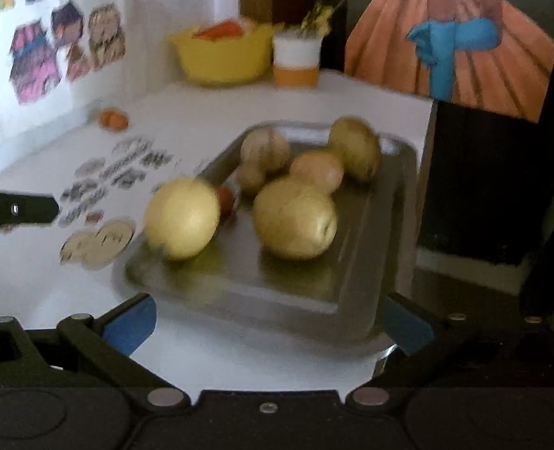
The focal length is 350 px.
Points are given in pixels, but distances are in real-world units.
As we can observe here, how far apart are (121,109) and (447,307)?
3.386 ft

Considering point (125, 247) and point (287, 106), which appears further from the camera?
point (287, 106)

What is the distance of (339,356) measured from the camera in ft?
0.59

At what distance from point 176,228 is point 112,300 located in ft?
0.24

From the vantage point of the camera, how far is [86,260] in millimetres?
258

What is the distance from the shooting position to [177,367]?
0.627 feet

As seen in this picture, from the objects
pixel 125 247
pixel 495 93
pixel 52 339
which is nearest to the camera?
pixel 52 339

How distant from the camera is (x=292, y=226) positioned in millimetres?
228

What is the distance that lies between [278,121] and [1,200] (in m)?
0.34

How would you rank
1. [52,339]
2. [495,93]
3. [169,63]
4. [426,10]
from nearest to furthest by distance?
[52,339]
[169,63]
[426,10]
[495,93]

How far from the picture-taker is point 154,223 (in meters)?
0.24

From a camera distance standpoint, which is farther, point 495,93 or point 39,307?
point 495,93

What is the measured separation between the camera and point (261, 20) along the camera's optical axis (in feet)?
2.15

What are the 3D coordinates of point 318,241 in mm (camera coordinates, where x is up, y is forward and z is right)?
(-11, 232, 28)

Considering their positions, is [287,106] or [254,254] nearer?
[254,254]

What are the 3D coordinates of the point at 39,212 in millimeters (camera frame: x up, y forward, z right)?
(6, 177, -144)

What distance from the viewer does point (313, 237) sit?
0.23 meters

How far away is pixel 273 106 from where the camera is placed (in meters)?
0.52

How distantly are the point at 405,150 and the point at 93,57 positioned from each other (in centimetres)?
47.1

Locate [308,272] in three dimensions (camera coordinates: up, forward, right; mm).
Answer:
(-34, 249, 23)

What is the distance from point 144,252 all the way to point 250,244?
8.3cm

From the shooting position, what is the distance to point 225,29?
0.53 m

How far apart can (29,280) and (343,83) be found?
0.60m
